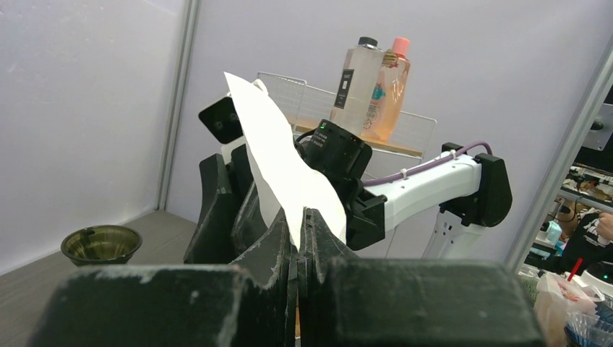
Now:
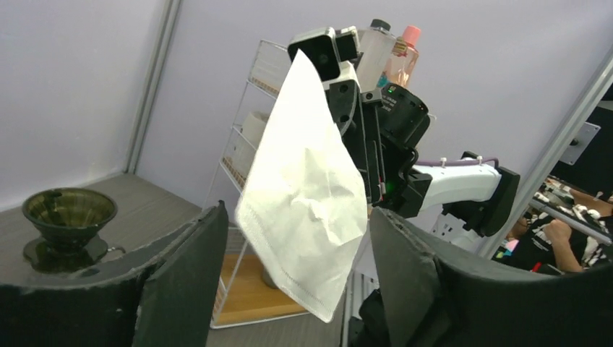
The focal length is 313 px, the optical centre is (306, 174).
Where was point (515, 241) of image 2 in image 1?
[567, 239]
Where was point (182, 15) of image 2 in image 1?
[193, 61]
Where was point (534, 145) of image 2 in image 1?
[552, 134]
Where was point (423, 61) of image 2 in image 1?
[421, 68]
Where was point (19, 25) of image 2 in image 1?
[56, 92]
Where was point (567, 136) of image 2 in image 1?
[585, 120]
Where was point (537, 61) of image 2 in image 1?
[538, 50]
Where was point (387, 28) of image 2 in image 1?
[373, 44]
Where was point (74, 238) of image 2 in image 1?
hidden
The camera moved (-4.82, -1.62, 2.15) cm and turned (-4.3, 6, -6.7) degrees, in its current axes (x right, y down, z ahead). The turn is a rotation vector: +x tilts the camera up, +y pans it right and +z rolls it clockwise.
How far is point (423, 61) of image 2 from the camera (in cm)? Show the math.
In image 1: (421, 68)
Lens distortion: small
Corrected for the turn = (421, 68) rotated by (4.3, -6, 6.7) degrees = (400, 58)
Disparity in x = 400 - 423 = -23 px
Pixels from centre = 400 - 306 = 94 px
Depth = (focal length × move right - pixels from centre × move ahead) / disparity = (313 × (-4.82) - 94 × 2.15) / (-23) = (-1508.66 - 202.1) / (-23) = -1710.76 / (-23) = 74.4 cm
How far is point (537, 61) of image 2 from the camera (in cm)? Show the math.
In image 1: (538, 50)
Lens distortion: small
Corrected for the turn = (538, 50) rotated by (4.3, -6, 6.7) degrees = (510, 57)
Disparity in x = 510 - 537 = -27 px
Pixels from centre = 510 - 306 = 204 px
Depth = (focal length × move right - pixels from centre × move ahead) / disparity = (313 × (-4.82) - 204 × 2.15) / (-27) = (-1508.66 - 438.6) / (-27) = -1947.26 / (-27) = 72.1 cm
